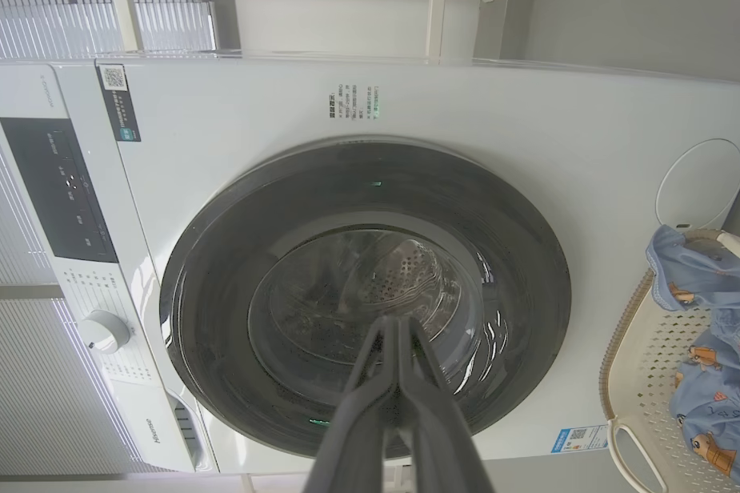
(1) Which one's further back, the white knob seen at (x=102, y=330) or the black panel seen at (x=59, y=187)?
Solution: white knob
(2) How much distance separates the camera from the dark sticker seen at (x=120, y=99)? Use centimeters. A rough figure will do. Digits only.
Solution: 34
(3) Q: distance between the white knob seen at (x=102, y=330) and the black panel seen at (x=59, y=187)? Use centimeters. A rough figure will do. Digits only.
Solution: 17
